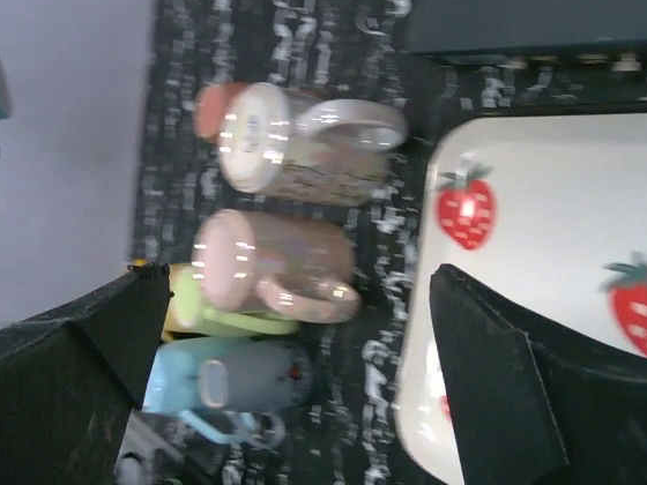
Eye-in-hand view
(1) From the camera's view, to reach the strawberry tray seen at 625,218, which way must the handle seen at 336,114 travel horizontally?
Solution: right
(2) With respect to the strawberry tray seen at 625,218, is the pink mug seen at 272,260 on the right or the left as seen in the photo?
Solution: left
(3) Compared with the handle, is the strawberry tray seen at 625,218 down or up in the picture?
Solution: down
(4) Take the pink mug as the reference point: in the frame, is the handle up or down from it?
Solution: up
